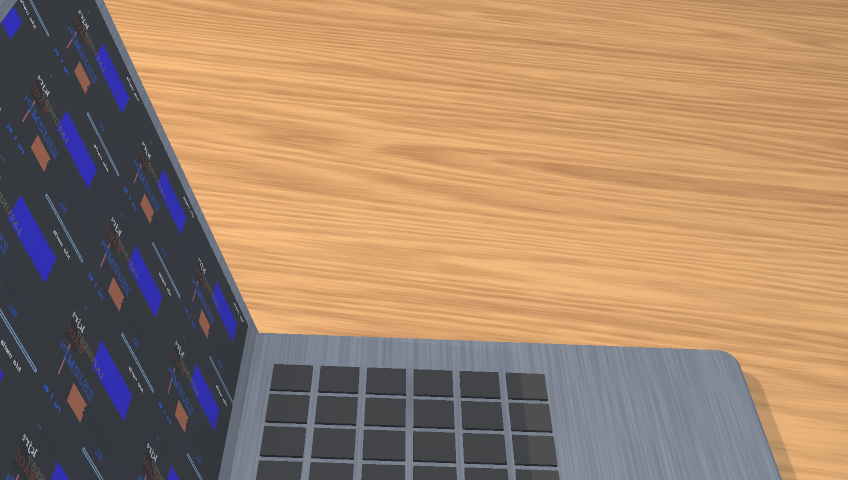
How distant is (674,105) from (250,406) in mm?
387

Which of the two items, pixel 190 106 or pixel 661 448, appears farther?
pixel 190 106

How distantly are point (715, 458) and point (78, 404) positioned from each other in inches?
9.63

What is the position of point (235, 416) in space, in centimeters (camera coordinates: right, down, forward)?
(-7.2, 6.7, 45.9)

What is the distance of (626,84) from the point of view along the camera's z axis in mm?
773

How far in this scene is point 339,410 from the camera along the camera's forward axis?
471 mm

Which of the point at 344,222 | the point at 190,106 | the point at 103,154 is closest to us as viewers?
the point at 103,154

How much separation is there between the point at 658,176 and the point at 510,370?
21.6 cm

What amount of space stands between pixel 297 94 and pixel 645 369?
32.0cm

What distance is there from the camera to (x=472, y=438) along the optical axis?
1.513ft

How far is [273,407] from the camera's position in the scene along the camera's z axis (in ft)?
1.54

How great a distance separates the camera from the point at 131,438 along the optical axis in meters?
0.36

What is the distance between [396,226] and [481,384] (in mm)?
145

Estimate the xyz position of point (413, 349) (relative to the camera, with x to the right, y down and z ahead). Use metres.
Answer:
(-0.004, 0.046, 0.508)

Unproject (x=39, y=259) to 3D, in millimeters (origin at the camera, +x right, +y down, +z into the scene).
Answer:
(-107, 5, 335)

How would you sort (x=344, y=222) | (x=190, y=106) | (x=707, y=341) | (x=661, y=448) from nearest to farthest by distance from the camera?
(x=661, y=448)
(x=707, y=341)
(x=344, y=222)
(x=190, y=106)

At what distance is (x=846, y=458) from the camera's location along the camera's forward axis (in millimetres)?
482

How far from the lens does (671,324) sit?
0.55m

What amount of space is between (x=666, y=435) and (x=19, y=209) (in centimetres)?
26.2

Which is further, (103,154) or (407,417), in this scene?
(407,417)

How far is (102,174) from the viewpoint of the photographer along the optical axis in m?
0.39

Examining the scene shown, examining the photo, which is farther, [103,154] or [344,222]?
[344,222]

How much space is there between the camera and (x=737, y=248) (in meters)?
0.61
